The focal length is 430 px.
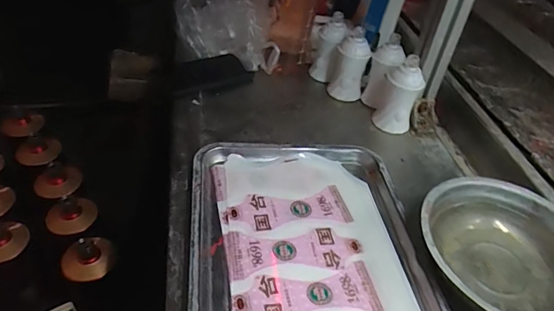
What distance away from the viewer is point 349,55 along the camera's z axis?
69.4 cm

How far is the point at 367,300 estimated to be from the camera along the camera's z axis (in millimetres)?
440

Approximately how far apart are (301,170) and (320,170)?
2.8cm

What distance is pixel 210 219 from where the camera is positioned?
0.49 meters

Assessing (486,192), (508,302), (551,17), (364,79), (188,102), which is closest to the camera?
(508,302)

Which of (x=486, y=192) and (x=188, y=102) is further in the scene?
(x=188, y=102)

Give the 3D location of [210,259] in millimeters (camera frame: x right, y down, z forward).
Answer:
(-70, 110, 450)

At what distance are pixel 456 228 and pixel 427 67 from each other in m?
0.27

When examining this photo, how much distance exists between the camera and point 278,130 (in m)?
0.63

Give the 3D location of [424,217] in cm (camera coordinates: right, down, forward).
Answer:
(16.3, 6.9, 47.3)

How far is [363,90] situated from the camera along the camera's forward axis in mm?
765

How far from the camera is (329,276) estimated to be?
0.46m

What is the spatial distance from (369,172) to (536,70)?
1.586 ft

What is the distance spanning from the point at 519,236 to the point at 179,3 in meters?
0.64

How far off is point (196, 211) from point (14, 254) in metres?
0.38

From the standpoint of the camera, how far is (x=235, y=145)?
0.58 meters

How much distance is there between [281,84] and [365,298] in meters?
0.41

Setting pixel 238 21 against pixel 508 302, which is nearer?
pixel 508 302

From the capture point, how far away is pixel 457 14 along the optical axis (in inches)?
23.69

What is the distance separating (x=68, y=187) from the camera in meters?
0.78

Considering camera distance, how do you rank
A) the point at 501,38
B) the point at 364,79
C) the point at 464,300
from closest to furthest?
1. the point at 464,300
2. the point at 364,79
3. the point at 501,38

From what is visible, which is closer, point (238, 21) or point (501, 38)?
point (238, 21)

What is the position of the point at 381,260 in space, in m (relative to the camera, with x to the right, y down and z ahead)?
(0.118, 0.118, 0.480)
